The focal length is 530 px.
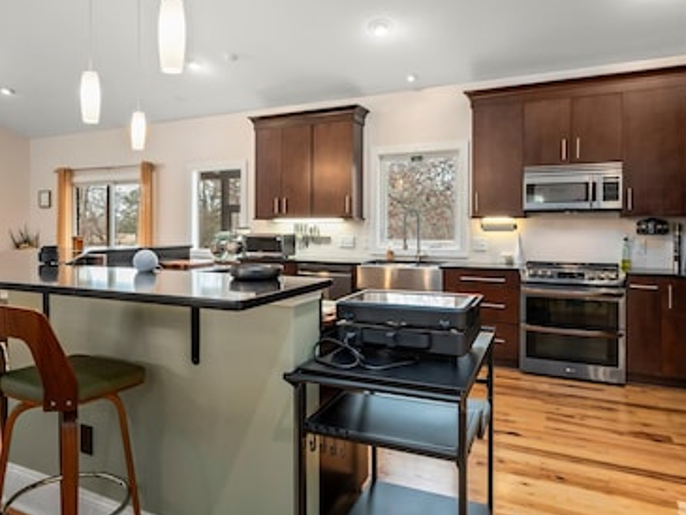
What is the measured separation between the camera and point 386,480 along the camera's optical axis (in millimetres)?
2659

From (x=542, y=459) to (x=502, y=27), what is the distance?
3.07 metres

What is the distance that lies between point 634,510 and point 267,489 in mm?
1696

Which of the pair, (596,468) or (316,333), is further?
(596,468)

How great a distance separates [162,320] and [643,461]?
8.50ft

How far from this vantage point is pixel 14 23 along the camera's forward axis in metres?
4.47

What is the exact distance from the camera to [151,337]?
1981mm

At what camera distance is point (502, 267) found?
467 centimetres

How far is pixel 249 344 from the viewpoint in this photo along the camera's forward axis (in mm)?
1799

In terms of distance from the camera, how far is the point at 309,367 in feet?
5.36

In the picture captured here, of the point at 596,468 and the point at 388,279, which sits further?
the point at 388,279

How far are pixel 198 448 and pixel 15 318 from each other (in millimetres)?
793

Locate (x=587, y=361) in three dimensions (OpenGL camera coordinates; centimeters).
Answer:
(181, -77, -444)

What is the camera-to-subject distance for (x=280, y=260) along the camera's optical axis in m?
5.53

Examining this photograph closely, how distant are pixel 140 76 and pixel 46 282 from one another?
433 centimetres

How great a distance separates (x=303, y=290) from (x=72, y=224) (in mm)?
6929

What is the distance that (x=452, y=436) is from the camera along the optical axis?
5.19 feet

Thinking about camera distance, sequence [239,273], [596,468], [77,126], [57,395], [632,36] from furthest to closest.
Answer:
[77,126] > [632,36] > [596,468] > [239,273] > [57,395]

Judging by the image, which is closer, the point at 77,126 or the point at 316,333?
the point at 316,333

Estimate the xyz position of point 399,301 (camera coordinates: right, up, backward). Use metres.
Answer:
(0.18, -0.14, -1.86)

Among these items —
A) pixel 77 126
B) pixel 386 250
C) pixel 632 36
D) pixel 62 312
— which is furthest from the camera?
pixel 77 126

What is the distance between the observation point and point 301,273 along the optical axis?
5336 millimetres

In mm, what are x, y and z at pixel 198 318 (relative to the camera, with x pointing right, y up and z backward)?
(-516, -212, -1846)
